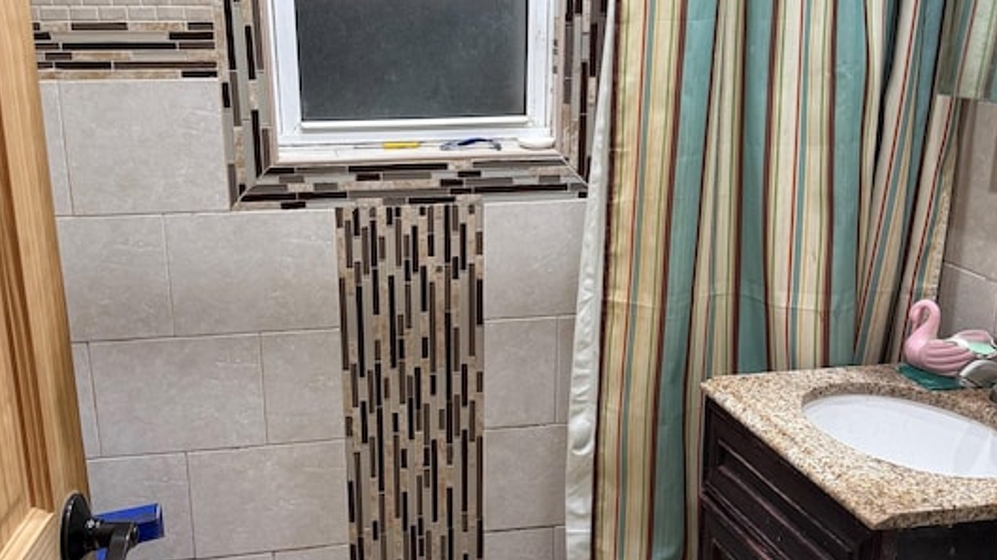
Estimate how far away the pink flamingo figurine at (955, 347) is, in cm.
181.2
